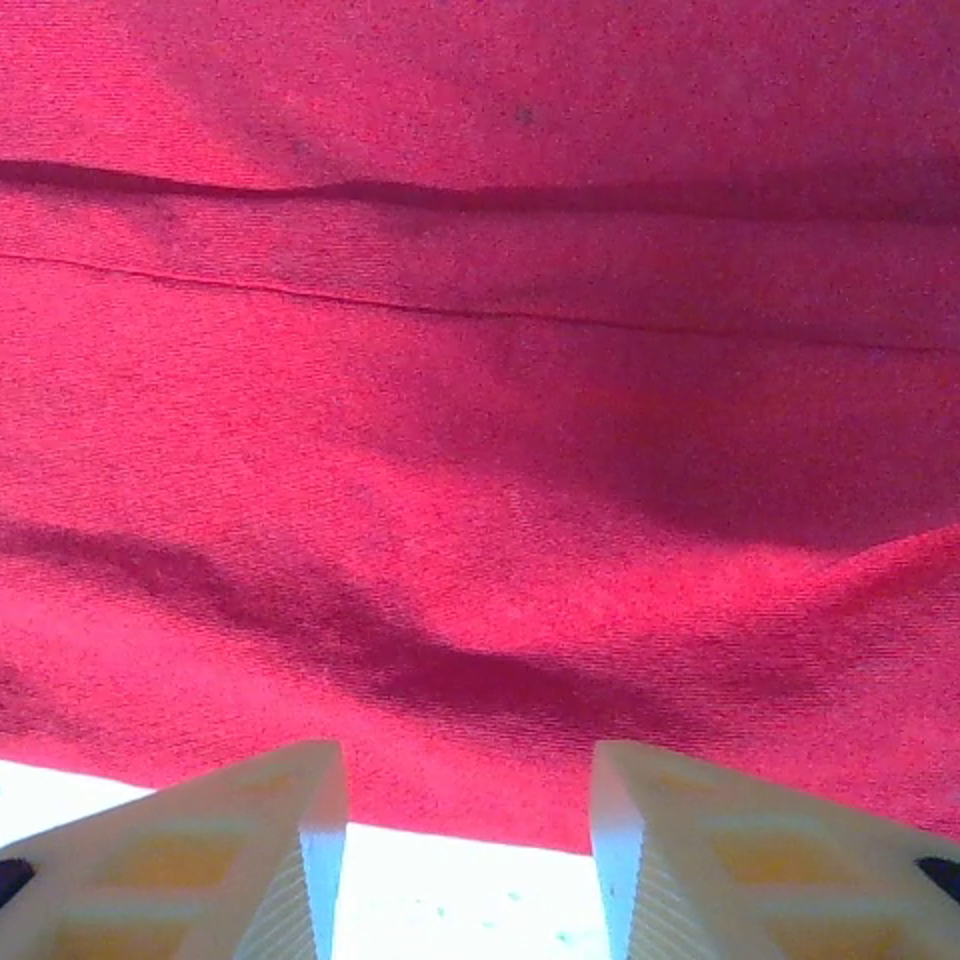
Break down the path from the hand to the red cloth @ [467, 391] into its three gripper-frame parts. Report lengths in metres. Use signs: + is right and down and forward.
[0.000, -0.026, 0.066]
